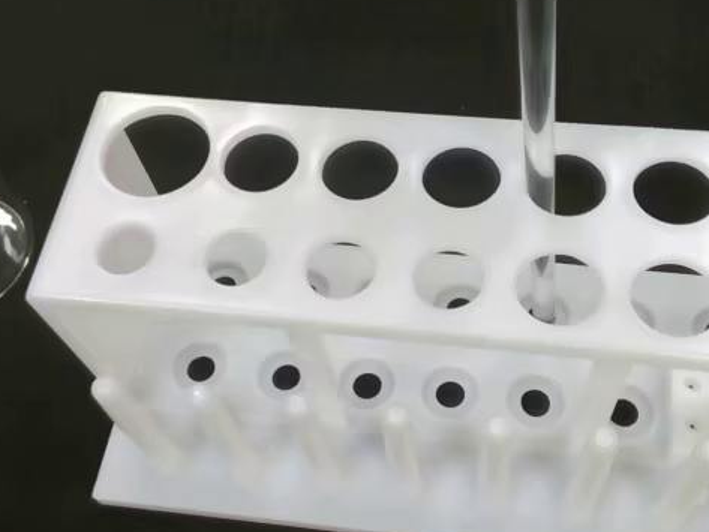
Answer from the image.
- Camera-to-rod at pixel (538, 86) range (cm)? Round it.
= 21
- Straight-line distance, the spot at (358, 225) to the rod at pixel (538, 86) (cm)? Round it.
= 6
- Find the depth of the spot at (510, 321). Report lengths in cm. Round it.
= 23
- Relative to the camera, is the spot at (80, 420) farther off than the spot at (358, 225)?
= Yes.
